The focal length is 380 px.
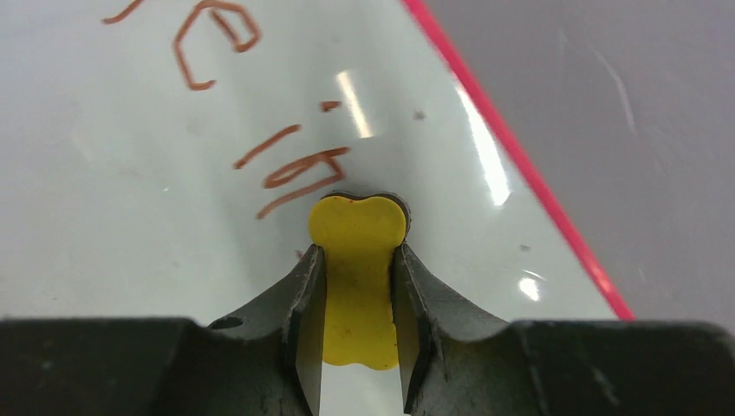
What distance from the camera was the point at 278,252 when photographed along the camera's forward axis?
0.509 ft

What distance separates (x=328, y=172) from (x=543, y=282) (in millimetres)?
97

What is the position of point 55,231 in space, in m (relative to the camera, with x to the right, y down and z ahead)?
(-0.133, 0.010, 0.160)

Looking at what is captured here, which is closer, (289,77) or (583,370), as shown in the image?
(583,370)

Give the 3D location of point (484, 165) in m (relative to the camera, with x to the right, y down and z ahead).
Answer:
(0.044, -0.016, 0.139)

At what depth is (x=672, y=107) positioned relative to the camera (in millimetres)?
255

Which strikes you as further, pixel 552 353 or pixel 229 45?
pixel 229 45

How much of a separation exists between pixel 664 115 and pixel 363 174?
0.807ft

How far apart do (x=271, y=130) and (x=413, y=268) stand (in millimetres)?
74

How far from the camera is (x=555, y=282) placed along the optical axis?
149mm

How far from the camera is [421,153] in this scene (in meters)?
0.139

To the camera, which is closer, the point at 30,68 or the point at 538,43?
the point at 30,68

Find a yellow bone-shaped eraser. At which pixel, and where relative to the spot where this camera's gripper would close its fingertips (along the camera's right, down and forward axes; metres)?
[357, 227], offset (-0.001, -0.010, -0.013)

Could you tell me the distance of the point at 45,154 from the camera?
0.489 feet

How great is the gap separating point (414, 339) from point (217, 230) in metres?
0.103

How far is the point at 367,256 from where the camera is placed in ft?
0.453

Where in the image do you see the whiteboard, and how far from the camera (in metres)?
[130, 191], 0.152 metres

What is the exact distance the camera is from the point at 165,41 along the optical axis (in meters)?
0.133

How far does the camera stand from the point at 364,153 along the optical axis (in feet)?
0.460
